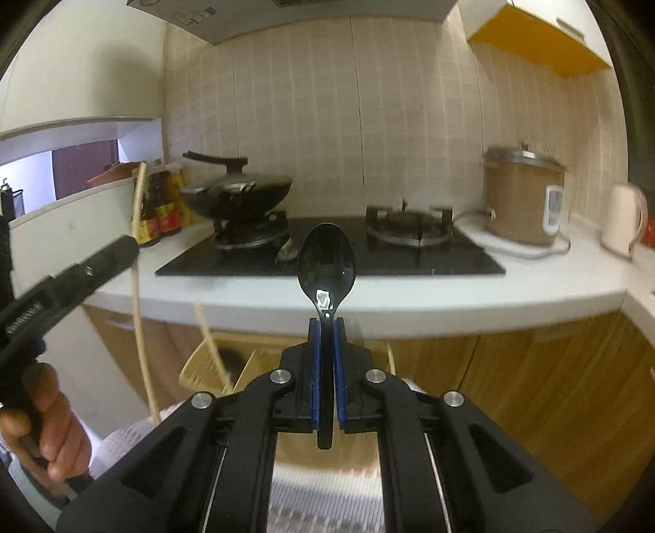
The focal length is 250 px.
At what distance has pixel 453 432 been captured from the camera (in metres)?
0.052

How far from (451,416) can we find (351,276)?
0.084 metres

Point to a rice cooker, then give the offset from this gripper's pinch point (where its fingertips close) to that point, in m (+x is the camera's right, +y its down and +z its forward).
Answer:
(520, 197), offset (0.486, -0.210, 0.347)

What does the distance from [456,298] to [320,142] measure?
0.701 metres

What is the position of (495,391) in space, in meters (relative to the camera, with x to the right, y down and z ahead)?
(0.381, 0.281, 0.420)

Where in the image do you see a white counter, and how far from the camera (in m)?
(409, 304), 0.336 m

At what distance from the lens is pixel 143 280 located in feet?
1.542

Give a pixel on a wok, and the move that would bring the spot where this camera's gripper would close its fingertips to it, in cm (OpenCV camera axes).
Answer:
[238,197], offset (-19.0, -18.4, 37.2)

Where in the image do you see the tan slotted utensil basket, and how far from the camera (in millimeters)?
(210, 367), 232 millimeters

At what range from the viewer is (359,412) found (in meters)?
0.067

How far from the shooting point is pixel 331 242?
129 millimetres

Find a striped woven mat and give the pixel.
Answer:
[328,492]

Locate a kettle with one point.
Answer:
(624,217)

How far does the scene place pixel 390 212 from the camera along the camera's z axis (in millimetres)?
609

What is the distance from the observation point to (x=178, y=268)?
503 millimetres

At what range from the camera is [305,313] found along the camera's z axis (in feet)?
1.147

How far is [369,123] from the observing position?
29.60 inches

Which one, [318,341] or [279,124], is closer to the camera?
[318,341]

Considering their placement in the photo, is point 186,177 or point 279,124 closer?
point 279,124

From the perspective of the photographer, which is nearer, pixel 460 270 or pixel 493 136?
pixel 460 270

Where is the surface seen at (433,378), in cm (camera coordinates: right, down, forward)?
(20.1, 20.9, 41.0)

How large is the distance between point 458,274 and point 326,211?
1.955 feet

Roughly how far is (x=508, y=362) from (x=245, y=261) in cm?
58.8
